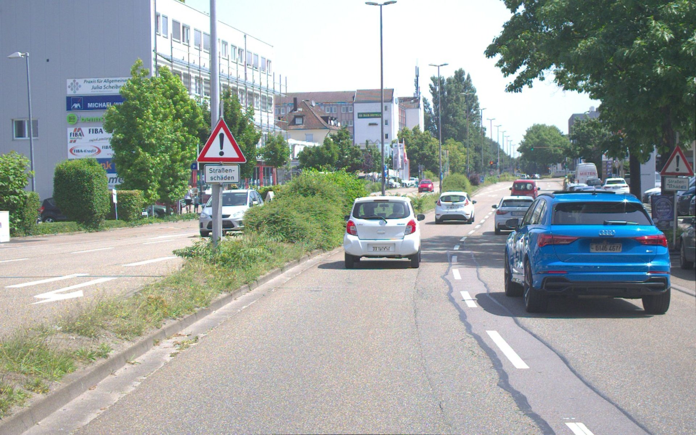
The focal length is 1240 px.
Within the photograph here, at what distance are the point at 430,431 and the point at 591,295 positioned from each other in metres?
7.31

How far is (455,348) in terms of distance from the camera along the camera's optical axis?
12483 mm

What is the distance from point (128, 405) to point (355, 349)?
376 centimetres

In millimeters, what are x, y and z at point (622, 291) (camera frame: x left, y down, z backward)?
(-3326, 931, -14891)

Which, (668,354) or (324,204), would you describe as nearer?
(668,354)

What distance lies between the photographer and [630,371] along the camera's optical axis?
36.2 feet

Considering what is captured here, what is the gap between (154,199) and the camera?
58.1 m

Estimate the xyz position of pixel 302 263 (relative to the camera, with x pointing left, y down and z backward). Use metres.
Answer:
(0.92, 1.07, -26.43)

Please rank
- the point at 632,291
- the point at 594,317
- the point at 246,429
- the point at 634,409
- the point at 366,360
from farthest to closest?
the point at 594,317 > the point at 632,291 > the point at 366,360 > the point at 634,409 > the point at 246,429

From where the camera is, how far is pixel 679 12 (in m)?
26.3

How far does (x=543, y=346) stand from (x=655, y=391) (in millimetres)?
3057

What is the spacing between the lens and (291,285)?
21706mm

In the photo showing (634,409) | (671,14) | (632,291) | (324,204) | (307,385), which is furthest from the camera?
(324,204)

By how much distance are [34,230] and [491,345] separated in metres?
34.3

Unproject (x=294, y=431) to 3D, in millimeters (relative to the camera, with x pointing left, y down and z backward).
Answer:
(334, 1415, -8078)

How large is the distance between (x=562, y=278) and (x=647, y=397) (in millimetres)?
5433

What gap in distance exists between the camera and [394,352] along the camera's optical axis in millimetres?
12205

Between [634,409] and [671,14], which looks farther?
[671,14]

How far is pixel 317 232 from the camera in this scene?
31183 millimetres

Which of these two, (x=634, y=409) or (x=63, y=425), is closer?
(x=63, y=425)

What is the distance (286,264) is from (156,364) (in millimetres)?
13164

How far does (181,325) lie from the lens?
13684mm

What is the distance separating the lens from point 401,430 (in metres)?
8.19
